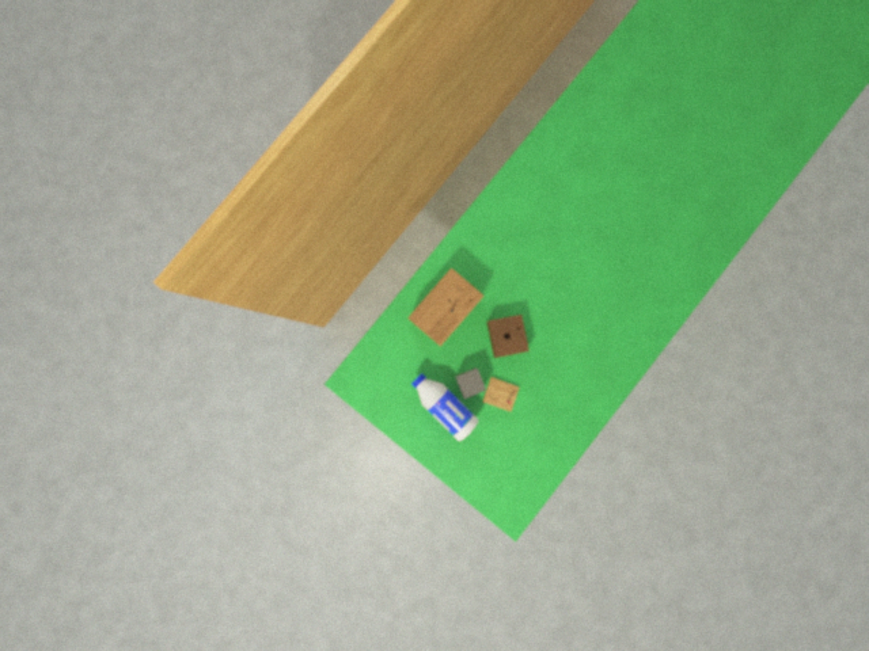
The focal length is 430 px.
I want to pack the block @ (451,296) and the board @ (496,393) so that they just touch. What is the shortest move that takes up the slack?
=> 12.0 centimetres
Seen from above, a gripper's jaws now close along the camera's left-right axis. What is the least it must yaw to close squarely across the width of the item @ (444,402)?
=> 50 deg
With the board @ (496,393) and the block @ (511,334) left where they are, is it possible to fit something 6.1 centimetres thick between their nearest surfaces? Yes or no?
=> no
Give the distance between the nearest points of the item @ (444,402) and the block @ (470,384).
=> 1.1 centimetres
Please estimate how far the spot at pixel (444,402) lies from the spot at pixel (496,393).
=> 11.8 centimetres
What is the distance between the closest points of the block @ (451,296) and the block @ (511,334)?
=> 3.9 centimetres
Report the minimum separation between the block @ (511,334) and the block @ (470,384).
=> 4.3 centimetres
